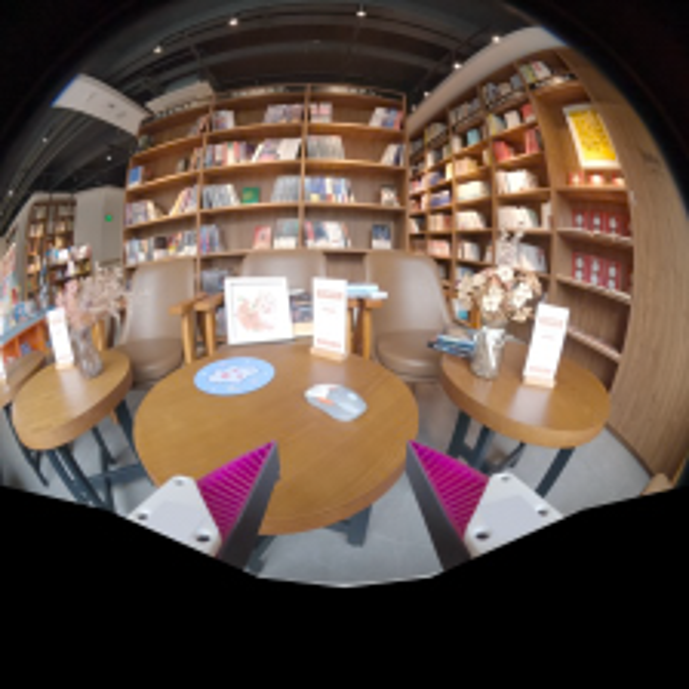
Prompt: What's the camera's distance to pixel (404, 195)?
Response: Roughly 2.03 m.

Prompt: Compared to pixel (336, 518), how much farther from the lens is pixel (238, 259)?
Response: Roughly 1.92 m.

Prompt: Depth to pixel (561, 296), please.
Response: Roughly 1.52 m.

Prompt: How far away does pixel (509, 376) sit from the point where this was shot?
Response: Roughly 0.64 m.

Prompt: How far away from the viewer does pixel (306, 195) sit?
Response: Roughly 1.90 m.

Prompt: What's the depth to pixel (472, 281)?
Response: Roughly 0.57 m.

